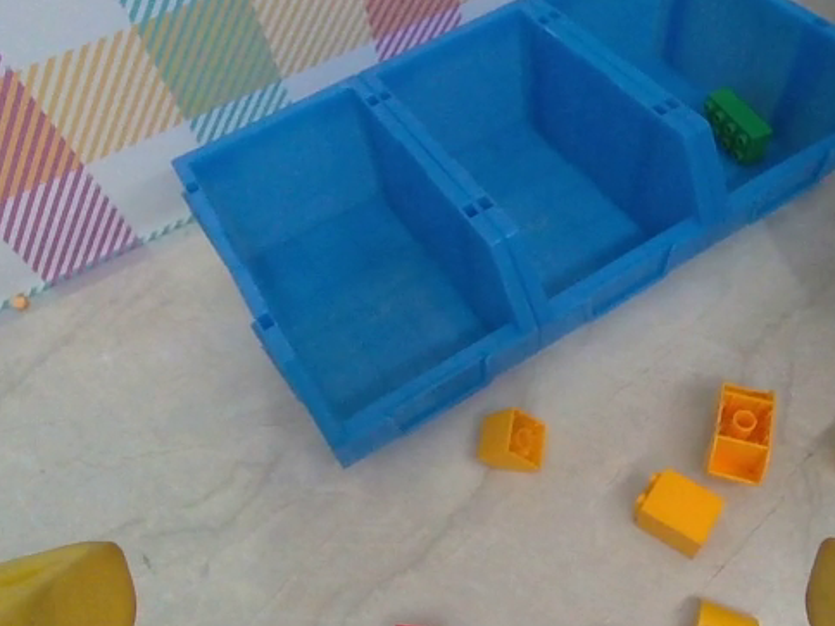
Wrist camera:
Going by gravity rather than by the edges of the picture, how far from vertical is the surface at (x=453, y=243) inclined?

About 1 degree.

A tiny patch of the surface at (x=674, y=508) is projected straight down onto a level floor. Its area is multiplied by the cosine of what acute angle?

About 4 degrees.

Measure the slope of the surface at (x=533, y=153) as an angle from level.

About 0 degrees.

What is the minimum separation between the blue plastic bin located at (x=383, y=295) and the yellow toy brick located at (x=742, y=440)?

About 118 mm.

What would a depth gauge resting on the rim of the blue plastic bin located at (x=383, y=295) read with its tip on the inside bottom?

About 107 mm.

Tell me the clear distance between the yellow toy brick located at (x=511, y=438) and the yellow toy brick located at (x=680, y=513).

About 66 mm.

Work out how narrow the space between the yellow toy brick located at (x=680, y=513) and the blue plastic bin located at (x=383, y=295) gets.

About 110 mm.

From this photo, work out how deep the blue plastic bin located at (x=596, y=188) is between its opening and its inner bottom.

About 107 mm.

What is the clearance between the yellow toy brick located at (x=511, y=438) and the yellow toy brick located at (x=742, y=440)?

About 101 mm.

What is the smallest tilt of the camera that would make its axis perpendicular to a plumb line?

About 54 degrees.

